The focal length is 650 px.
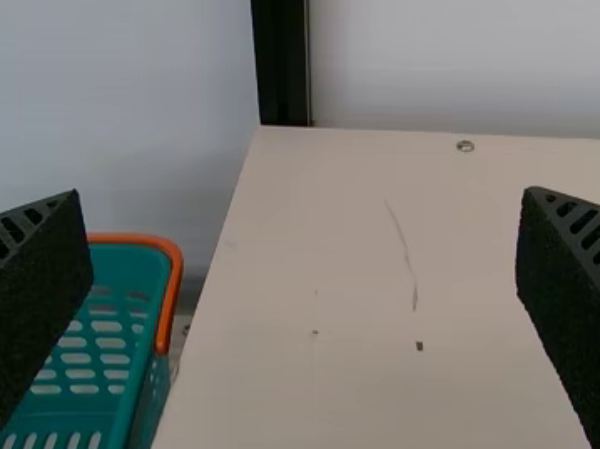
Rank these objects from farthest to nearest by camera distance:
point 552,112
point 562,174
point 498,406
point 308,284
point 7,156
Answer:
1. point 7,156
2. point 552,112
3. point 562,174
4. point 308,284
5. point 498,406

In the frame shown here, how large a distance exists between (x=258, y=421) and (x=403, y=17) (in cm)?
33.7

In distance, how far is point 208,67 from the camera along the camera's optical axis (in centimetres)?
55.2

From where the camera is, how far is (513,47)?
517 mm

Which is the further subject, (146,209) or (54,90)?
(146,209)

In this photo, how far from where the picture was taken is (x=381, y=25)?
51.7 centimetres

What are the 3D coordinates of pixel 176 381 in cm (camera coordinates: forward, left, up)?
(34.6, 6.3, -8.1)

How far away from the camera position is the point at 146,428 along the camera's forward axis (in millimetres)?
368

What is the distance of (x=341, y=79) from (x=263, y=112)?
77 millimetres

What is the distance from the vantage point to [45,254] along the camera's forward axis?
0.118m

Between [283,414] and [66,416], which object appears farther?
[66,416]

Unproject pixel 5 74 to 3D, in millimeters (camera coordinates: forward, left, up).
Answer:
(574, 253, 130)

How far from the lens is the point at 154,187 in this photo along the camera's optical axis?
2.082 ft

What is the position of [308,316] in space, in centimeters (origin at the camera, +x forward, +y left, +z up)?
(37.7, -0.5, -5.2)

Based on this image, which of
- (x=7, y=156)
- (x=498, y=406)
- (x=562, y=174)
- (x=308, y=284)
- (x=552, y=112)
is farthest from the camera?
(x=7, y=156)

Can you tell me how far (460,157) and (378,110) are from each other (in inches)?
4.08

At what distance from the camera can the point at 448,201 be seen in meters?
0.451

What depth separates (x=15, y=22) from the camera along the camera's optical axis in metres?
0.543

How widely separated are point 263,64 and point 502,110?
8.33 inches

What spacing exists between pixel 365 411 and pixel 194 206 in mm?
360

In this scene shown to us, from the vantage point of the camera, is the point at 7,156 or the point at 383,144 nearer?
the point at 383,144

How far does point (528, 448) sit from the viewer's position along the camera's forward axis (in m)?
0.310

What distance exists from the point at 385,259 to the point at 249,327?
9.7 cm
